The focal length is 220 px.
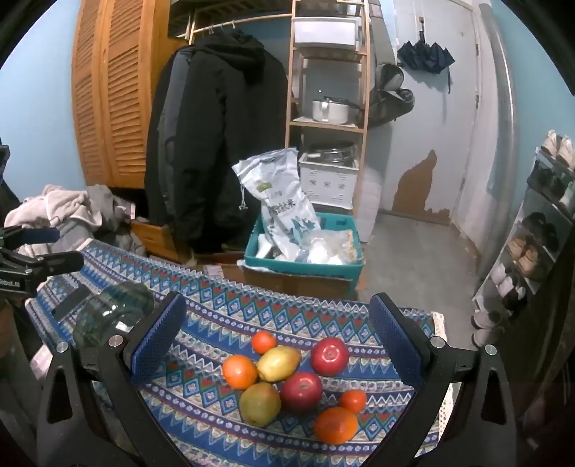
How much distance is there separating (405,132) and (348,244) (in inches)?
47.55

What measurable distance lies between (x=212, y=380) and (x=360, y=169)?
78.0cm

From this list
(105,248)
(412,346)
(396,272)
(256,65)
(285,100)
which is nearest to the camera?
(412,346)

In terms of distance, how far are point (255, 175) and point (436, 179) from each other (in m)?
1.477

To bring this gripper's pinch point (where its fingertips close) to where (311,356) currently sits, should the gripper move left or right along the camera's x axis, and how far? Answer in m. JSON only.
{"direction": "right", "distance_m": 0.058}

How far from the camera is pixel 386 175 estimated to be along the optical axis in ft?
4.819

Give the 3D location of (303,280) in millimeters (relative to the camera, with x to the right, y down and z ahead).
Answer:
(75, 144, 648)

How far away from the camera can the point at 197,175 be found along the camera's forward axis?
658 mm

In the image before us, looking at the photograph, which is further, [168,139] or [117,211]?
[117,211]

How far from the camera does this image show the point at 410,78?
40.21 inches

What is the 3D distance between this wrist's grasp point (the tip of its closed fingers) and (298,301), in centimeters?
35.2

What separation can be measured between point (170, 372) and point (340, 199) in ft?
2.525

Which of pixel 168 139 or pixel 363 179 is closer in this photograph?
pixel 168 139

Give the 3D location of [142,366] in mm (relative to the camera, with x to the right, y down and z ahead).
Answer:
(-52, 52, 62)

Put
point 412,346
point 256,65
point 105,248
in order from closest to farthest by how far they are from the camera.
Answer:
1. point 412,346
2. point 105,248
3. point 256,65

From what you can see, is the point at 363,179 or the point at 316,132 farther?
the point at 363,179

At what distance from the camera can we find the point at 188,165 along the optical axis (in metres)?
0.630

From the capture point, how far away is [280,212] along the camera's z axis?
0.670 meters

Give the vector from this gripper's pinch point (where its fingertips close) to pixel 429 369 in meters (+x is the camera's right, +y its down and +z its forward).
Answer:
(0.053, 0.013, -0.075)

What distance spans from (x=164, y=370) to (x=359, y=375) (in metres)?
0.365

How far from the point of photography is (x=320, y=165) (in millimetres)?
761

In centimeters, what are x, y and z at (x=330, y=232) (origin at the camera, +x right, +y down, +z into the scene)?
(15.1, 0.1, 63.3)

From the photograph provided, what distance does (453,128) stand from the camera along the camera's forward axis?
3.599ft

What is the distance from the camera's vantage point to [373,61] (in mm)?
667

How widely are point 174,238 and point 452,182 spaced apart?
1.942 metres

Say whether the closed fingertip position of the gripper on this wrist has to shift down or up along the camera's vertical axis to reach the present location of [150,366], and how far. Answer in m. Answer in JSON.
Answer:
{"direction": "down", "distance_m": 0.019}

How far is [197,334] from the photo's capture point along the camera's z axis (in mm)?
396
